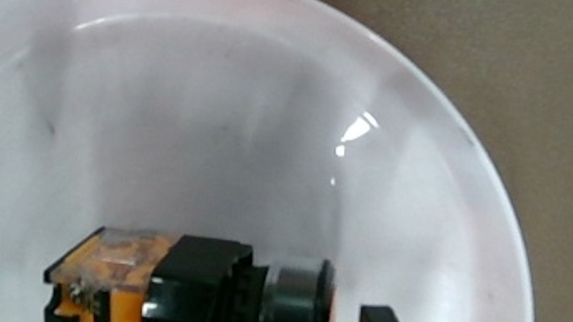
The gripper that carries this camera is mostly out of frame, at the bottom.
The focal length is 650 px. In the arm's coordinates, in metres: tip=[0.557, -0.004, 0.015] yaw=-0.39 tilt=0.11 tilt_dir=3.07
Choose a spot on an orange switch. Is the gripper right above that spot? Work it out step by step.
Orange switch: at (181, 317)
Where the gripper would land: (175, 321)
Error right in the image ≈ 0.004 m
Error up in the image ≈ 0.010 m
Image right, in the arm's axes = (cos(yaw), sin(yaw)) = (cos(-0.39), sin(-0.39)) = (0.925, -0.380)
Image up, in the arm's axes = (-sin(yaw), cos(yaw)) = (0.380, 0.925)
Move = error right × image right + error up × image up = 0.004 × (0.925, -0.380) + 0.010 × (0.380, 0.925) = (0.007, 0.008) m
New position = tip + move = (0.557, -0.004) + (0.007, 0.008) = (0.564, 0.004) m
Length of the move = √(0.007² + 0.008²) = 0.011 m
Lined up (within 0.02 m)? 0.011 < 0.02, so yes
